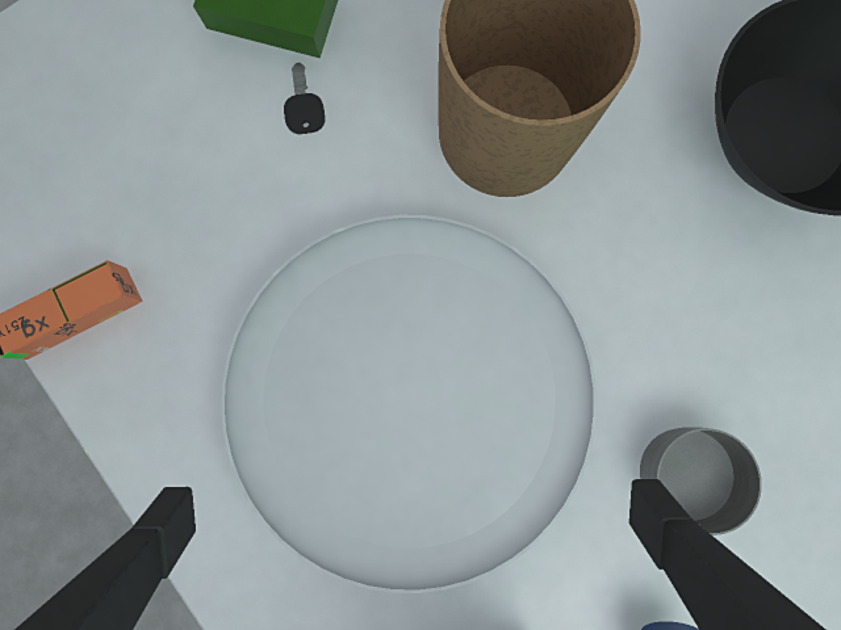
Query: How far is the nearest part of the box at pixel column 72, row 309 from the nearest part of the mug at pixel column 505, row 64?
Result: 198 mm.
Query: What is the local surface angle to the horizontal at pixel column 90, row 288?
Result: 0 deg.
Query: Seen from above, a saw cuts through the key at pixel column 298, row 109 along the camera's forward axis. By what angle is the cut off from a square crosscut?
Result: 82 deg.
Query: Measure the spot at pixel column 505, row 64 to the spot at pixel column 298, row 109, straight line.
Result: 128 mm.
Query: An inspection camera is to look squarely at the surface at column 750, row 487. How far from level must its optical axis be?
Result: 1 deg.
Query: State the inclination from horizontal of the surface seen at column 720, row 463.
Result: 0 deg.
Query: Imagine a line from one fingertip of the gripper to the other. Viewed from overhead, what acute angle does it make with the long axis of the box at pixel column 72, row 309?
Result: 27 deg.
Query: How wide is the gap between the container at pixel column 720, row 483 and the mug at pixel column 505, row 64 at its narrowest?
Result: 157 mm.
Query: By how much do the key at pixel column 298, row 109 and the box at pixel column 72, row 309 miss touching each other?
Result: 127 mm.
